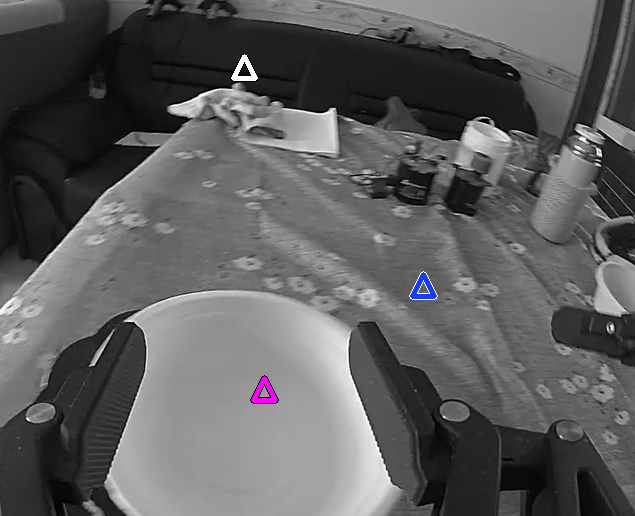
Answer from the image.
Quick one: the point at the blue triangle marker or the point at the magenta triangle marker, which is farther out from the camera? The point at the blue triangle marker is farther.
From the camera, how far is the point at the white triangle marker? It's roughly 1.485 meters from the lens.
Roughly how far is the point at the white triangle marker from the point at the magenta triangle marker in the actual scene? roughly 1.530 meters
